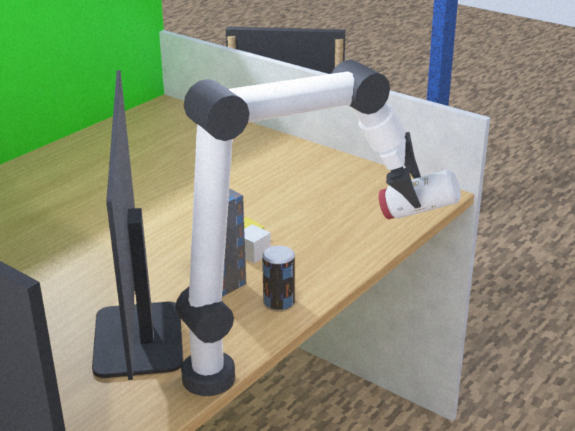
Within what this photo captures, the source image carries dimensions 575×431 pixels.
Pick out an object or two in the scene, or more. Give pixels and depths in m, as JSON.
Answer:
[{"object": "monitor", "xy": [131, 275], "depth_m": 1.627}, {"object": "jar", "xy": [426, 193], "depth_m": 1.713}]

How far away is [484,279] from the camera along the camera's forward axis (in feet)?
10.816

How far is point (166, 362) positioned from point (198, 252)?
296mm

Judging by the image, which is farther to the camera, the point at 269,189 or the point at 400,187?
the point at 269,189

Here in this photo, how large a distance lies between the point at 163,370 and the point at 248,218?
54.8 cm

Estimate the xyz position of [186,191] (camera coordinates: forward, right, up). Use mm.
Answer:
(2300, -258, 62)

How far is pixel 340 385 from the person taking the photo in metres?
2.792

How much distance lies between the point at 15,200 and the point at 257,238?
685mm

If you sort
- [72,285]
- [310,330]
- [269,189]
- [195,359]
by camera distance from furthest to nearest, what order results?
1. [269,189]
2. [72,285]
3. [310,330]
4. [195,359]

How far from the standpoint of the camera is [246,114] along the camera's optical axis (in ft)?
4.603

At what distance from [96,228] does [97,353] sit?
49.1cm

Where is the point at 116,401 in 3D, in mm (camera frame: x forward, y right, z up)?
(1612, -307, -334)

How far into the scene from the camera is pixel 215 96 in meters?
1.375

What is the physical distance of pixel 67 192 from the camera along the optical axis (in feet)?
7.551

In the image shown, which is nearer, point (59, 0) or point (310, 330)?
point (310, 330)

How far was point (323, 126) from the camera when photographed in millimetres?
2502

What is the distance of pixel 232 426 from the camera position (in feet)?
8.656

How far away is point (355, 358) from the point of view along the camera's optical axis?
2805 millimetres
